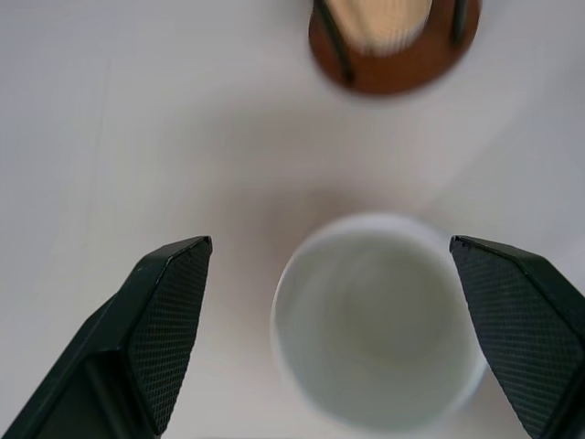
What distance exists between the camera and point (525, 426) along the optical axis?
71 millimetres

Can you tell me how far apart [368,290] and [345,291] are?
0.49 inches

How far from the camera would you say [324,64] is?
23.4 cm

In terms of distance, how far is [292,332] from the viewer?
0.145 meters

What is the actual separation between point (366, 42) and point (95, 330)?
223 mm

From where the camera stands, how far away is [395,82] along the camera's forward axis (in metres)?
0.215

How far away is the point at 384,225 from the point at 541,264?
64 mm

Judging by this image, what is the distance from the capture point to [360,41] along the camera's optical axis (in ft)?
0.734

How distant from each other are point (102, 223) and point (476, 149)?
0.916ft

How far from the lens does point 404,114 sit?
8.60 inches

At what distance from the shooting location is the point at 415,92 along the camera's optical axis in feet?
0.707

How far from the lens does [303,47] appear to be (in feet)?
0.819

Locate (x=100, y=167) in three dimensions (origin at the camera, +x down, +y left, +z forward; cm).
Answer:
(-4.6, 16.5, 30.6)

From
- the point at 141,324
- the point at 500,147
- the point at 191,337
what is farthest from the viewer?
the point at 500,147

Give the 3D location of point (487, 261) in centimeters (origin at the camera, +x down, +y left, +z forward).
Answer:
(1.0, -4.6, 8.4)

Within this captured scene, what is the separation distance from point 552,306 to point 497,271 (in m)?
0.017

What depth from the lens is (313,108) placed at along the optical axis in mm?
240

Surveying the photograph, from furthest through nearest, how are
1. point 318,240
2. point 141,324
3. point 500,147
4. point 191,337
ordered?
point 500,147, point 318,240, point 191,337, point 141,324

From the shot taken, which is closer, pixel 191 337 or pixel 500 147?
pixel 191 337

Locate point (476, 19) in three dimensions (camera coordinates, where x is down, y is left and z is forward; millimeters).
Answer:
(-116, -105, 203)

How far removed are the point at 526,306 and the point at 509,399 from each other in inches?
0.88

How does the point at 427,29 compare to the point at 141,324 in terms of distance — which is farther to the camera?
the point at 427,29

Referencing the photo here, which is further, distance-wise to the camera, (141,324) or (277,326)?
(277,326)
